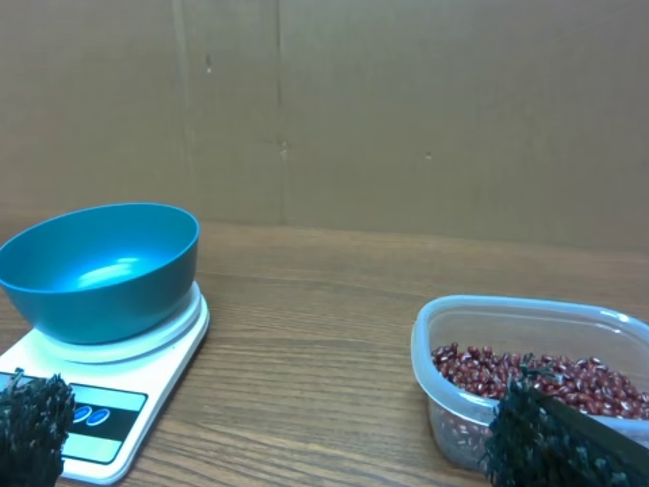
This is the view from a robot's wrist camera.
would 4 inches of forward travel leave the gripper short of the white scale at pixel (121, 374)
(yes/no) yes
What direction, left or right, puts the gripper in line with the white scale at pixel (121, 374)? left
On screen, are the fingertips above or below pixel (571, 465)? above
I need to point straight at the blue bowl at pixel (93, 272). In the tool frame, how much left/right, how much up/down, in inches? 7.7 inches to the left, 5.5 inches down
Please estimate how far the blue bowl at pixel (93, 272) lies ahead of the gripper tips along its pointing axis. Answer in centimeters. 31.4 centimeters
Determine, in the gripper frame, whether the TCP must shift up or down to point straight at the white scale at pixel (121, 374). down
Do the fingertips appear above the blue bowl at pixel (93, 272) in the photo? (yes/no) no
